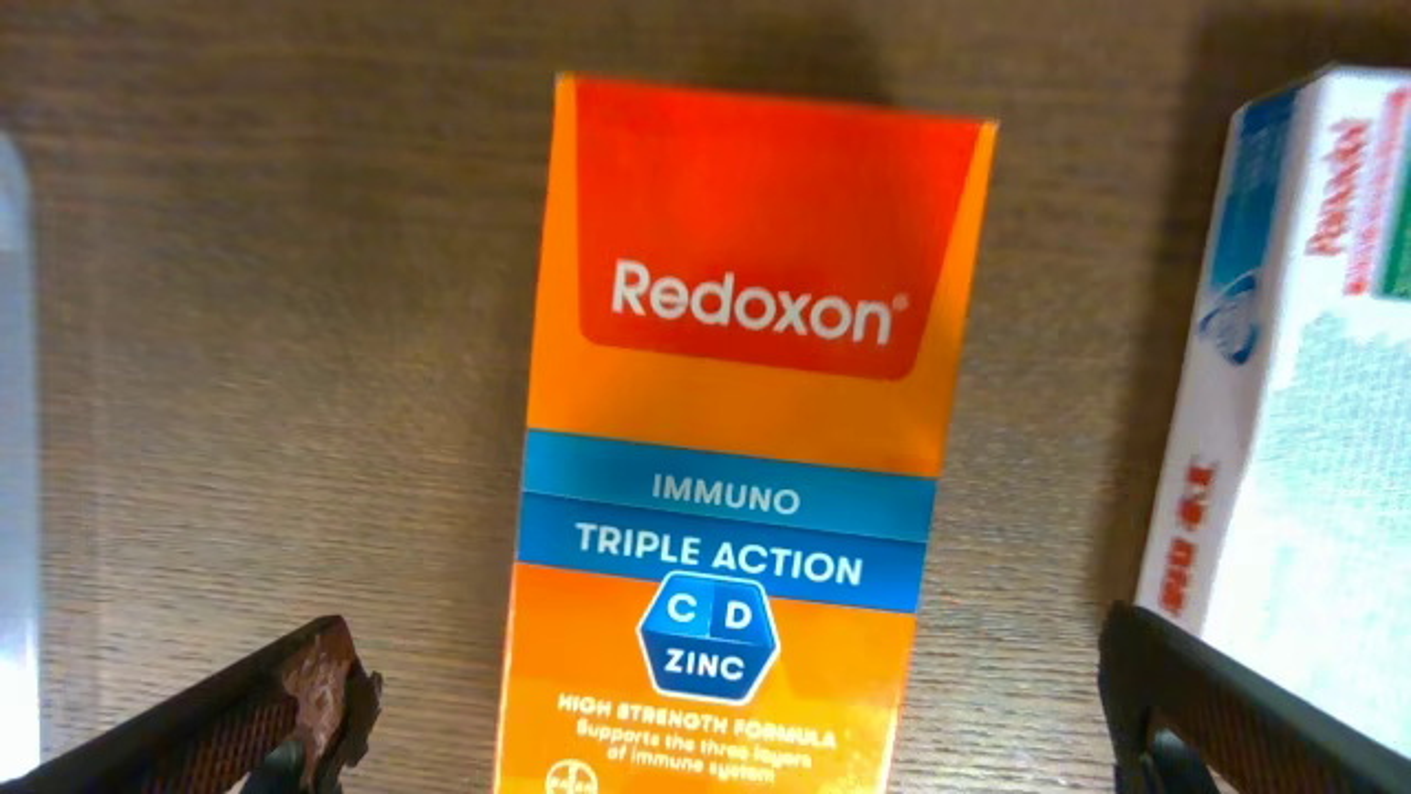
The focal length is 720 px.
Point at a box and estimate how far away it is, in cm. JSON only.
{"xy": [761, 221], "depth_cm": 11.1}
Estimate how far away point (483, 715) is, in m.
0.166
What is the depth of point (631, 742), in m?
0.120
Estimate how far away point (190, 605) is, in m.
0.168
